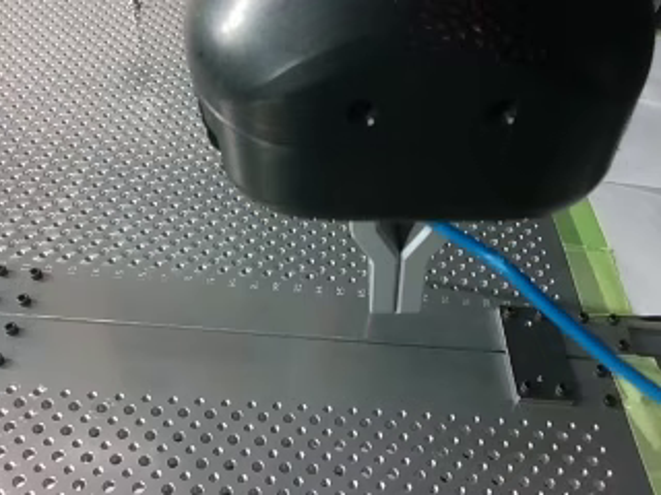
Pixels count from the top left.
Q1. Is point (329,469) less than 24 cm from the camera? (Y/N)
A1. N

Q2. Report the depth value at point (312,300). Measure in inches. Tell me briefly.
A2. From the viewpoint of this photo, point (312,300) is 22.5 in away.

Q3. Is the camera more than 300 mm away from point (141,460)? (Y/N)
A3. Y

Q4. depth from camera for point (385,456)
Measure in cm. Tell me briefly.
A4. Point (385,456) has a depth from the camera of 47.0 cm.

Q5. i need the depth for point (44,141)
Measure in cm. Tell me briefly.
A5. The camera sees point (44,141) at a depth of 68.9 cm.

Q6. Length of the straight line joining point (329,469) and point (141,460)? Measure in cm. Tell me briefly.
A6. Going straight from point (329,469) to point (141,460) covers 13.6 cm.

